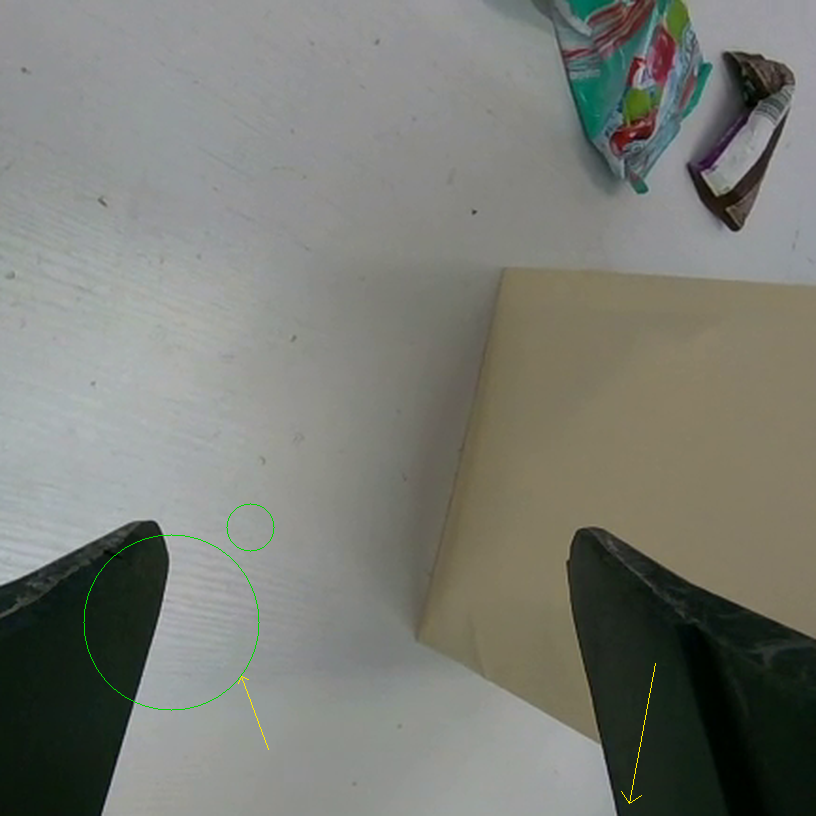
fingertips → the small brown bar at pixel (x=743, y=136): 44.6 cm.
